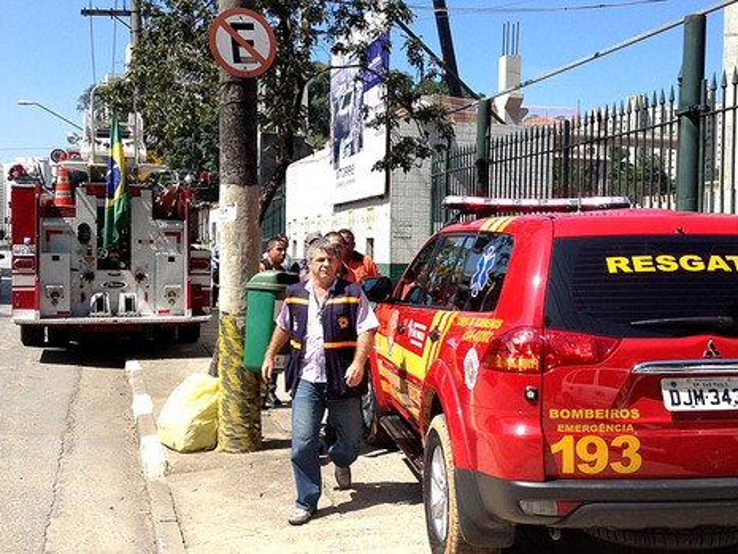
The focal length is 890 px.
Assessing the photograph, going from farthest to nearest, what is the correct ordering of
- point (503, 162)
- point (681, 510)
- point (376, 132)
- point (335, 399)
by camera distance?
1. point (376, 132)
2. point (503, 162)
3. point (335, 399)
4. point (681, 510)

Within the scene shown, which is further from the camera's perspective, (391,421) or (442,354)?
(391,421)

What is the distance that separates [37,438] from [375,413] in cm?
308

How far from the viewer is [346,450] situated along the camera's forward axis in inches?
223

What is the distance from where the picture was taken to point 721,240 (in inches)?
153

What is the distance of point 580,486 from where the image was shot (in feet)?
11.6

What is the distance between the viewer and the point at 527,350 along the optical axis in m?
3.60

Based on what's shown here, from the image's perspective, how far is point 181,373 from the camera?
10.8m

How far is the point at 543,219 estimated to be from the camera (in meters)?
4.01

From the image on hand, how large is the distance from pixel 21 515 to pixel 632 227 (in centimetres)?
411

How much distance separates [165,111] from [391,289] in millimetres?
5132

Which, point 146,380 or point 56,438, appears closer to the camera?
point 56,438

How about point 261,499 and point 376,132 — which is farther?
point 376,132

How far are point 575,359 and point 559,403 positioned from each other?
0.19 metres

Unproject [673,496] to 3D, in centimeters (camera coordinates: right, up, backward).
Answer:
(121, -87, -353)

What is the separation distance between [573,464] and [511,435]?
27cm

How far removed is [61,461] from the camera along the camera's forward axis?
276 inches

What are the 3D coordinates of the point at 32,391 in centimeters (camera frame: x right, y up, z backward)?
(-375, -127, -1000)

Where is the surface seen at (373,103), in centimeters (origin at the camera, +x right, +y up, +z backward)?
(8, 290, -1494)

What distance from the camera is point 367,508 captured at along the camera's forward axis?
5.57 m

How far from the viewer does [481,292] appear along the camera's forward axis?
14.0ft

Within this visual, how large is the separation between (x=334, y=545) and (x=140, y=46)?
738 centimetres

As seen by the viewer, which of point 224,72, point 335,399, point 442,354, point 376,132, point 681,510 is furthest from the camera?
point 376,132
